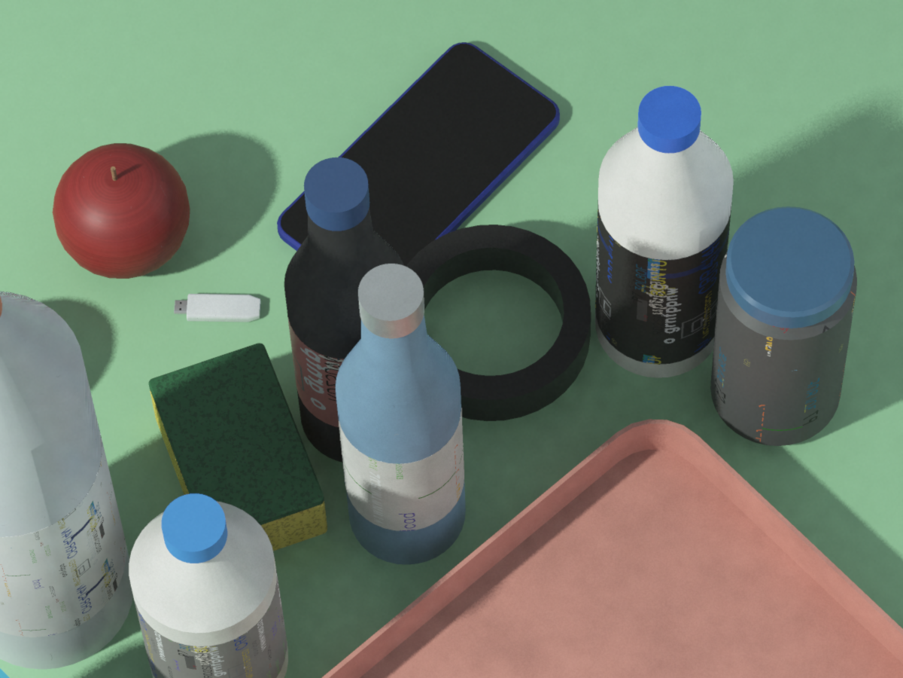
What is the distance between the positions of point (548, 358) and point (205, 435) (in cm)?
18.3

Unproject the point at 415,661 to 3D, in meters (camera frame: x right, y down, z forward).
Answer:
(-0.018, 0.162, 1.857)

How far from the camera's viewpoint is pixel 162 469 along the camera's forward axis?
191.4cm

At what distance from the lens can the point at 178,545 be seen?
1.72 metres

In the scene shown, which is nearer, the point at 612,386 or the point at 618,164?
the point at 618,164

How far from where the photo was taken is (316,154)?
2.00 metres

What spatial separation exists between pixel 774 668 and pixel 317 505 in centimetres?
24.3

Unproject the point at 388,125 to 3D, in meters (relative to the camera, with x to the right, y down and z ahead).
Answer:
(-0.034, -0.115, 2.001)

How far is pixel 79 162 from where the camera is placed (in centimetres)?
193.6

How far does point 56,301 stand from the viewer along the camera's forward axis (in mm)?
1963

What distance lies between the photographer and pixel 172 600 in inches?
68.71

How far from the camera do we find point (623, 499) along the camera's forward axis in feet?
6.22

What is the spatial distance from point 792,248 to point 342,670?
0.30 m

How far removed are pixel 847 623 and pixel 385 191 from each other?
344 mm

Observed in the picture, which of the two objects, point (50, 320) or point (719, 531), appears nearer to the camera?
point (50, 320)

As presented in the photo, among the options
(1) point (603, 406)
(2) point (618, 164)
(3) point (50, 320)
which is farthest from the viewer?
(1) point (603, 406)

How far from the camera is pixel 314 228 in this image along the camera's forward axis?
174.1 cm
